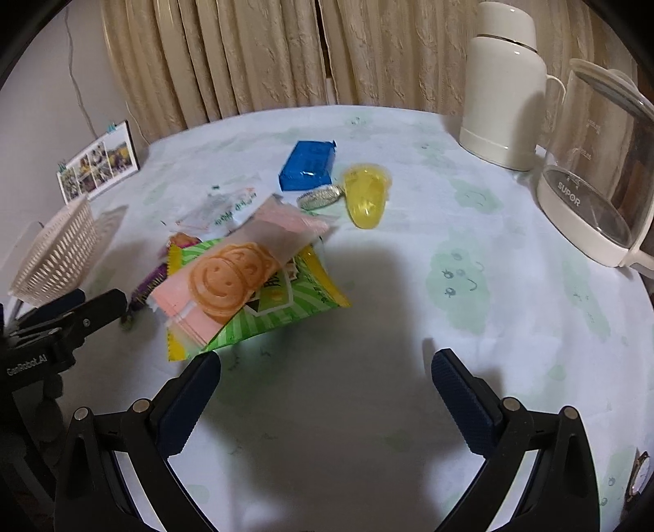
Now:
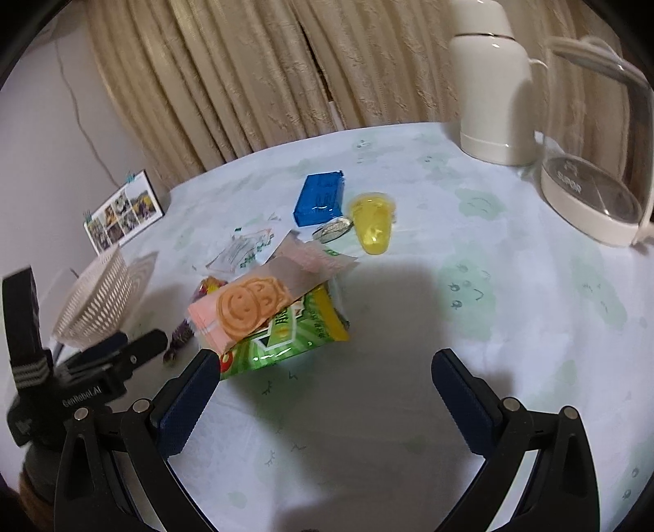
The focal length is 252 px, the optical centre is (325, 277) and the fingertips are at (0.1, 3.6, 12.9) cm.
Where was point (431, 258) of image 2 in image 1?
[425, 240]
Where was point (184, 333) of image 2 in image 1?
[144, 293]
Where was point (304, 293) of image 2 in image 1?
[292, 257]
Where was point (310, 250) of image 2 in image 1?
[294, 214]
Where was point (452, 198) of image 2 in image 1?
[448, 186]
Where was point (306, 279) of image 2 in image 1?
[290, 243]
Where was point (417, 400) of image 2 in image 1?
[401, 392]
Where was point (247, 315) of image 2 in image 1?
[230, 290]
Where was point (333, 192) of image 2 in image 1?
[324, 161]
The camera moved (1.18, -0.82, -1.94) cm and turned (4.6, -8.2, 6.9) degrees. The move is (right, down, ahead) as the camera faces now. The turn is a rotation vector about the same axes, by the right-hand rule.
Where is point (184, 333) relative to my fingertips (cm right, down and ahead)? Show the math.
In image 1: (144, 293)
Lens distortion: too large to triangulate
Depth ≈ 20.1 cm
Right of the camera ≈ -12.9 cm
Down from the camera ≈ 5.1 cm
Offset = (right, down, depth) − fingertips = (-12.9, 5.1, 20.1) − (0.1, 3.6, 12.9) = (-13.0, 1.5, 7.2) cm
Would closing now pinch that exact spot? no
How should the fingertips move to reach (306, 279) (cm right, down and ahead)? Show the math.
In image 1: (290, 243)
Lens distortion: small
Without the rotation = (290, 243) rotated by (-4.6, 8.2, -6.9) degrees = (324, 266)
Disparity in x = 324 − 306 = 18 px
Pixels from centre = 324 − 325 = -1 px
Depth = (focal length × move right − pixels from centre × move ahead) / disparity = (252 × 1.18 − (-1) × (-1.94)) / 18 = (297.36 − 1.94) / 18 = 295.42 / 18 = 16.4 cm
Right of the camera = (x − centre x) × depth / focal length = (306 − 325) × 16.4 / 252 = -1.2 cm
Down from the camera = (y − centre y) × depth / focal length = (279 − 277) × 16.4 / 252 = 0.1 cm
Offset = (right, down, depth) − fingertips = (-1.2, 0.1, 16.4) − (0.1, 3.6, 12.9) = (-1.3, -3.5, 3.5) cm
Would closing now pinch that exact spot? no
